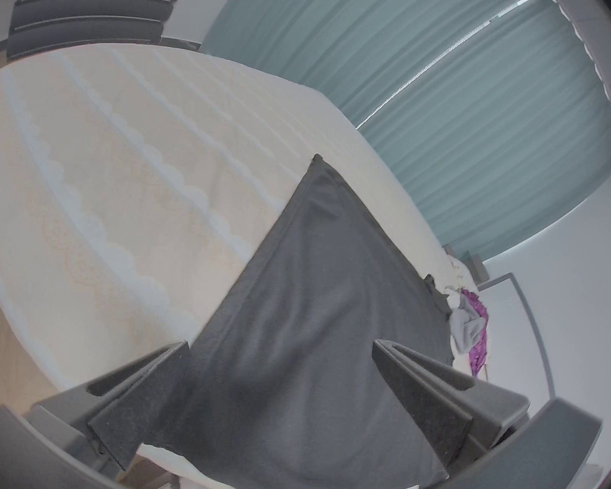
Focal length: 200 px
depth to the point at (265, 340) (mm) = 133
depth of the point at (286, 354) (mm) = 137
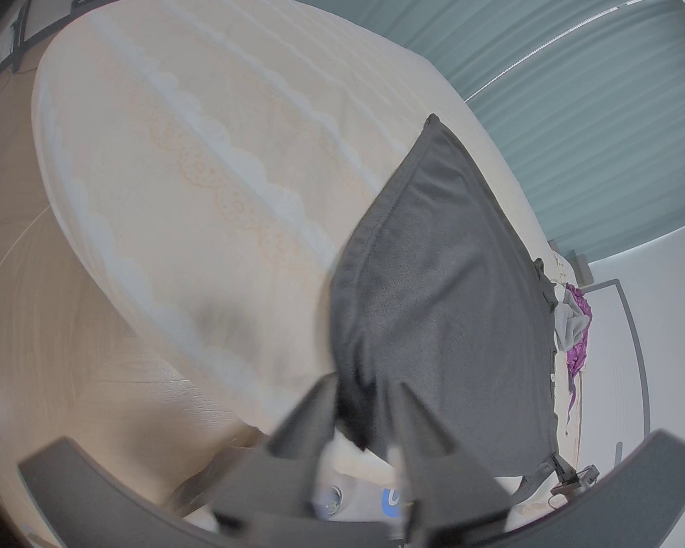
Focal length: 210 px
depth to the point at (340, 296) (mm) = 110
depth of the point at (486, 123) (mm) = 1074
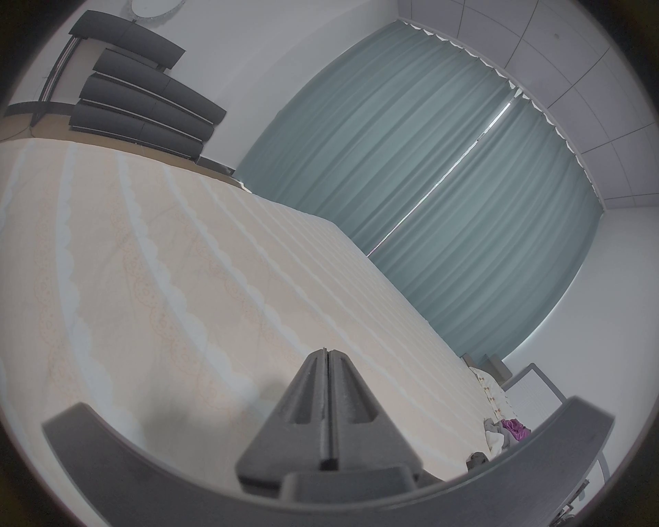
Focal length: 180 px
depth to the point at (244, 186) (mm) = 1700
depth of the point at (338, 153) (mm) = 1403
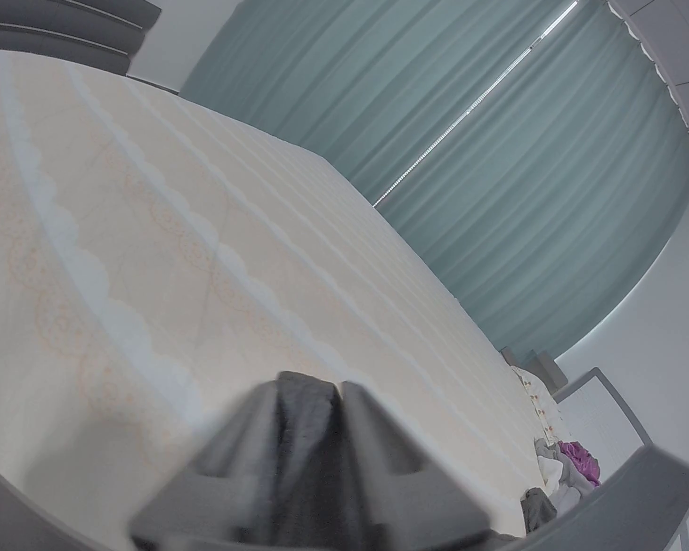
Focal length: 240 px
depth to the point at (221, 360) (mm) = 93
depth of the point at (93, 227) (mm) = 74
